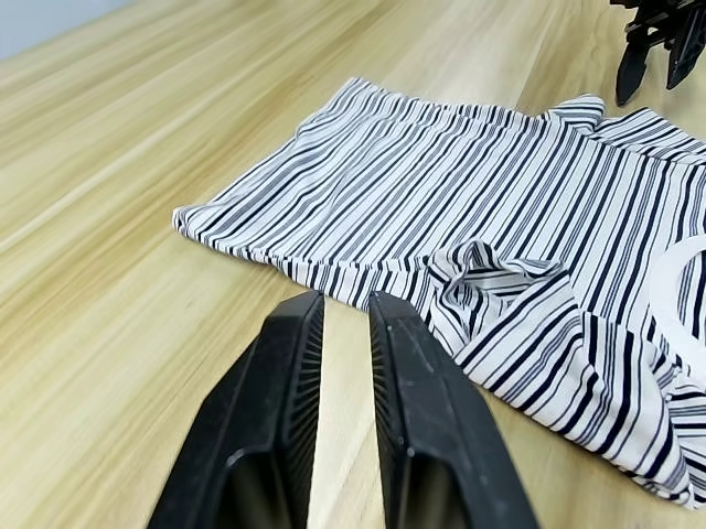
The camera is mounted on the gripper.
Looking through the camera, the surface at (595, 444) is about 6.5 in away.
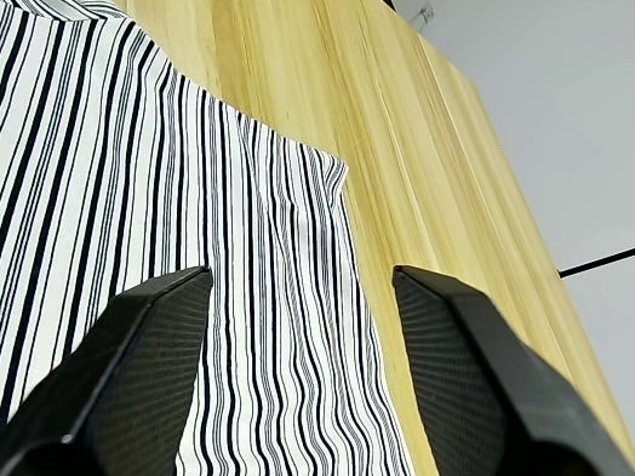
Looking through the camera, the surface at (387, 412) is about 10.8 in away.
